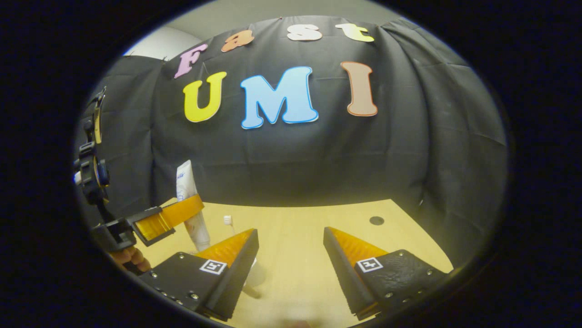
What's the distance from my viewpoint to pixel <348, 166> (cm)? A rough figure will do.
About 58 cm.

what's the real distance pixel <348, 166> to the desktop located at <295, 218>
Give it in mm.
About 322 mm.

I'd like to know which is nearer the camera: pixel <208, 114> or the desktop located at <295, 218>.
The desktop located at <295, 218>.

